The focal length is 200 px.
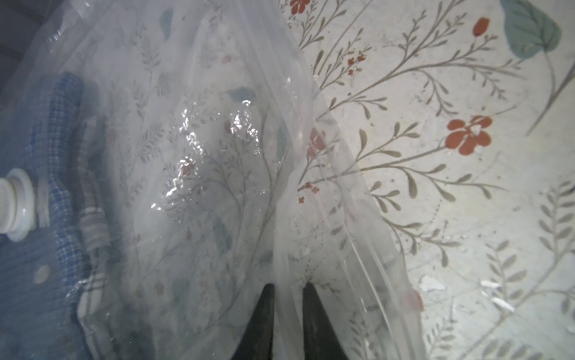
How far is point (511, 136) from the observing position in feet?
0.307

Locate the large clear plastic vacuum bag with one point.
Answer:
(202, 140)

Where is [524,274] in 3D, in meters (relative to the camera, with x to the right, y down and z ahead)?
(0.104, 0.039, 0.088)

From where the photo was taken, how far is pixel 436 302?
0.323ft

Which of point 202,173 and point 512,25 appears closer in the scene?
point 512,25

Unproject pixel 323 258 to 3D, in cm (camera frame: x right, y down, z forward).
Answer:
(2.1, 4.4, 11.9)

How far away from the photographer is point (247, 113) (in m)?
0.147

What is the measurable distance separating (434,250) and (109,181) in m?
0.271

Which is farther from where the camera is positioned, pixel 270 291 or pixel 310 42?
pixel 310 42

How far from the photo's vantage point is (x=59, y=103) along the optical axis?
0.653 feet

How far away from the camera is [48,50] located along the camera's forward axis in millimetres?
270

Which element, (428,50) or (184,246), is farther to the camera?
(184,246)

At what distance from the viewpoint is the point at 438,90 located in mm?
105

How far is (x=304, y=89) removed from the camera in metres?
0.132

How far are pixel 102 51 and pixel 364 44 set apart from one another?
277mm

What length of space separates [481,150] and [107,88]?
1.040ft

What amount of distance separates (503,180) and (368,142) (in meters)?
0.062

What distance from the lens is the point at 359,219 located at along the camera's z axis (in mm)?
114
